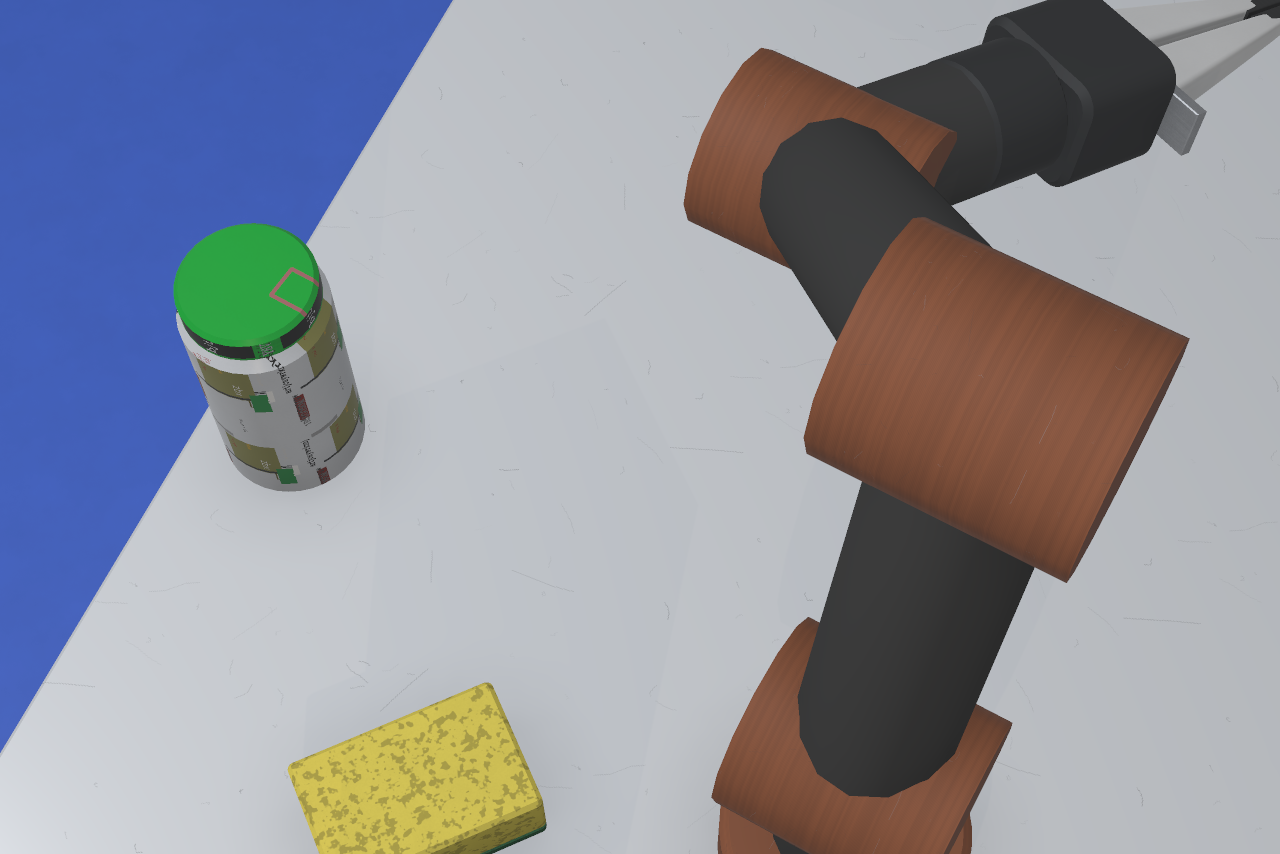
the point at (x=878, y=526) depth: 638 mm
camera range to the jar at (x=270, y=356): 855 mm
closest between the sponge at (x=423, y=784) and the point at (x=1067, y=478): the point at (x=1067, y=478)
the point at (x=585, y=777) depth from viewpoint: 893 mm
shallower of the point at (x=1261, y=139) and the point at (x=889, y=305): the point at (x=889, y=305)
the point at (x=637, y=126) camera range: 1056 mm
